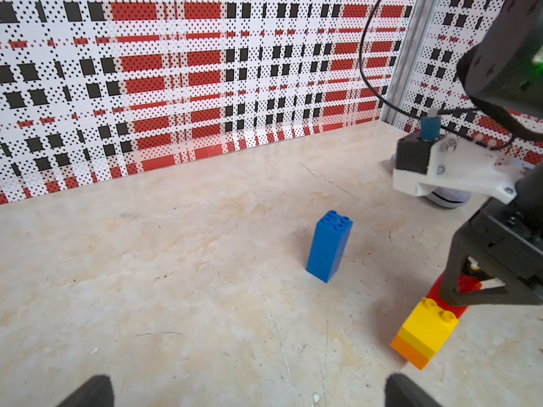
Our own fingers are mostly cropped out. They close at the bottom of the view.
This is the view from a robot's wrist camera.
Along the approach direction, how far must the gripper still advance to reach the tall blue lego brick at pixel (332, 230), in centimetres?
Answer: 22.3
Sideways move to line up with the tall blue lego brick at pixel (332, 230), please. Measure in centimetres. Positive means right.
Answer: 9.8
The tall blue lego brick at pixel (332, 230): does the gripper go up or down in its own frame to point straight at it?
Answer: down
